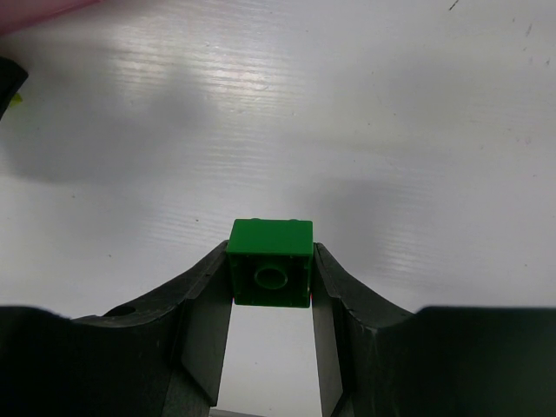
[INFO] the spot at <373, 71> compared to the dark green lego at <270, 253>, nearer: dark green lego at <270, 253>
[INFO] the spot at <455, 381> compared to the spot at <420, 52>, nearer: spot at <455, 381>
[INFO] the spot at <474, 99> compared to the spot at <10, 267>, nearer: spot at <474, 99>
[INFO] the spot at <311, 333> depth value (mm): 276
[INFO] depth reading for the spot at <393, 294> (mm): 260
[INFO] the dark green lego at <270, 253> to the spot at <373, 71> straight line (mm): 148
